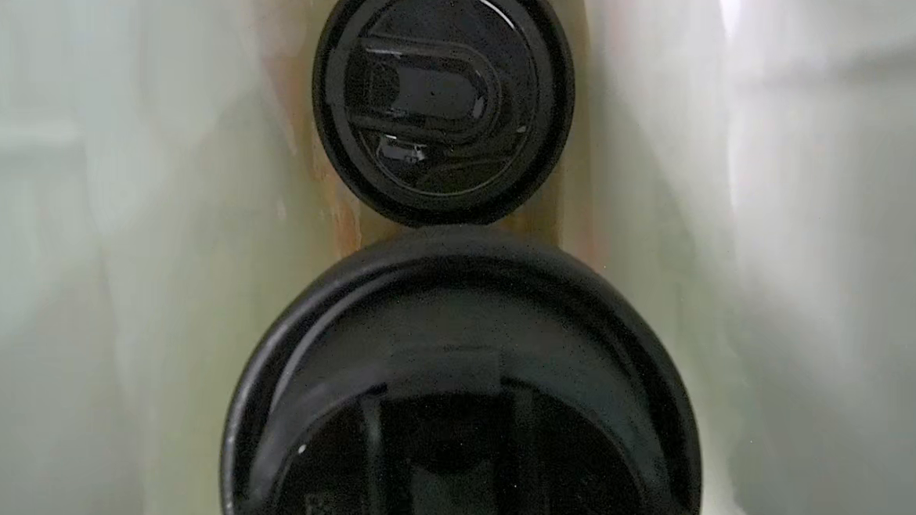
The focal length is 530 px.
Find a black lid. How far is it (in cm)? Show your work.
Pixel: (445, 60)
Endpoints: (313, 90), (572, 78)
Apparent size = √((572 − 313)² + (90 − 78)²) = 259 px
True size ≈ 8.0 cm
Distance from the camera = focal length × true size ÷ apparent size = 530 × 8.0 ÷ 259 = 16.4 cm
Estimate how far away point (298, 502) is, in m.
0.08
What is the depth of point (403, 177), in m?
0.17
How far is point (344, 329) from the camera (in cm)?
8.5
